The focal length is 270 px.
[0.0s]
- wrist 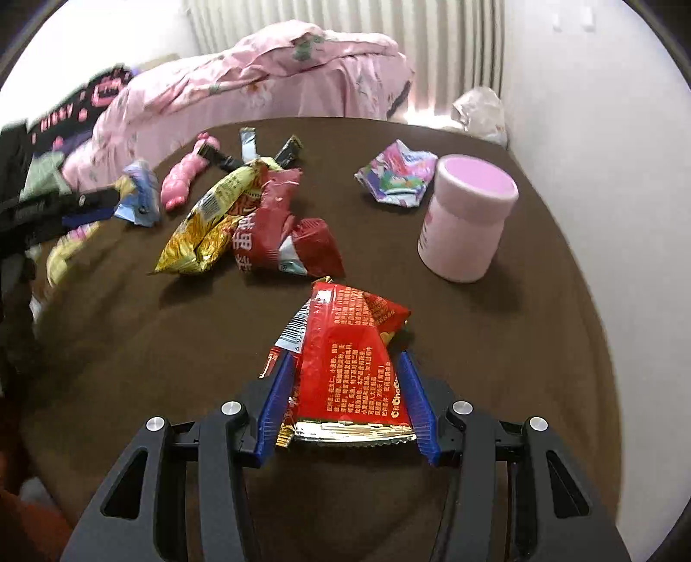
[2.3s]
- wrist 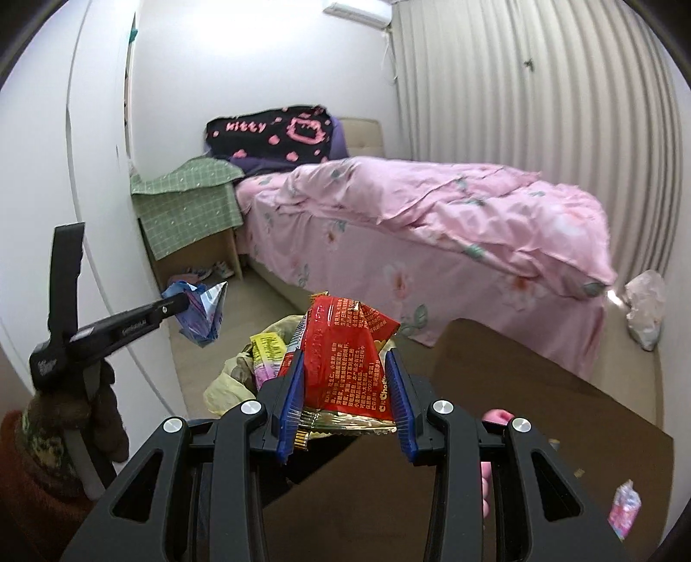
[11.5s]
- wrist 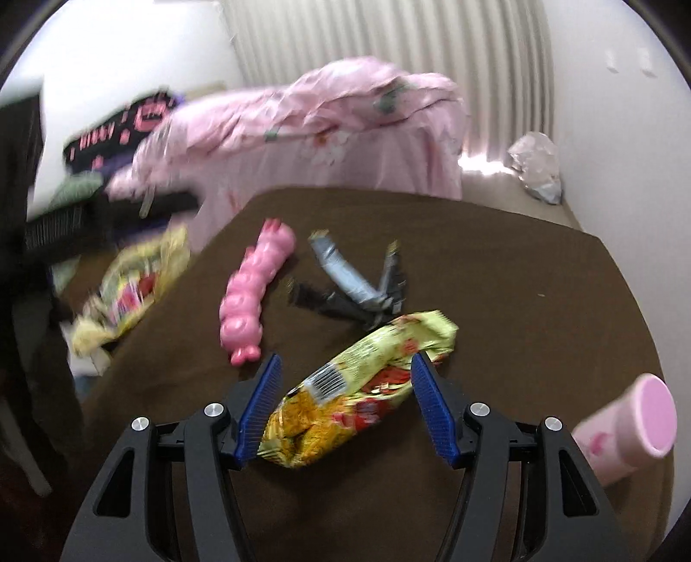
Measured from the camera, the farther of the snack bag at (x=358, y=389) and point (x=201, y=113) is point (x=201, y=113).
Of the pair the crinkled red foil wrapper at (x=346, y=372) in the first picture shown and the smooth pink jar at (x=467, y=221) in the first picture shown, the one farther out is the smooth pink jar.
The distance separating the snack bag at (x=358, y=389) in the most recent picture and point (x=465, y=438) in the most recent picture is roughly 7.9 centimeters.
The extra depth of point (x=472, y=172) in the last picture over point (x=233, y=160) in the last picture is 114.6 centimeters.
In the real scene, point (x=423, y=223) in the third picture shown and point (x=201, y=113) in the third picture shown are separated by 61.8 centimeters, point to point.
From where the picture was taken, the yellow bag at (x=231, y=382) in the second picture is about 33.8 centimeters away.
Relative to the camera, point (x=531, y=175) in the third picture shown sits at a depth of 122.8 centimeters.
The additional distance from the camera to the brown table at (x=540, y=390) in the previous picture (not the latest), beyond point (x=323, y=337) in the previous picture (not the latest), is 16.2 centimeters.
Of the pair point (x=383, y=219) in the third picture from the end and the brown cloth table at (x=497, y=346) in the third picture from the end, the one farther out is point (x=383, y=219) in the third picture from the end.
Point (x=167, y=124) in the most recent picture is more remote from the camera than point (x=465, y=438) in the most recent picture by 48.0 centimeters.
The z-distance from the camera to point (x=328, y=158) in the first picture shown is 27.5 centimeters.
